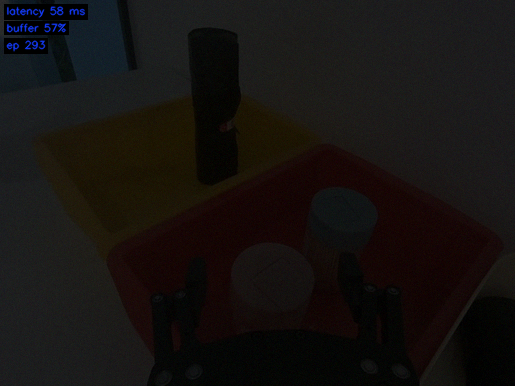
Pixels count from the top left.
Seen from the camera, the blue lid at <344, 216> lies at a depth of 22.9 cm.
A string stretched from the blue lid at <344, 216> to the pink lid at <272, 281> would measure 7.9 cm.
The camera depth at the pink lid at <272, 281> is 18.2 cm.
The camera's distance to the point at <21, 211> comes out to 32.4 cm.
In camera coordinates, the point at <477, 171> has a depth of 29.4 cm.
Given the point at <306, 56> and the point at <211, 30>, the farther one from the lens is the point at <306, 56>.
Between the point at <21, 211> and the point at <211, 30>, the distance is 26.7 cm.
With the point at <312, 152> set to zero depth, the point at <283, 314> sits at -14.6 cm.
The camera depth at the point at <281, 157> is 30.6 cm.
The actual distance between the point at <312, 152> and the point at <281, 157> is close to 3.5 cm.
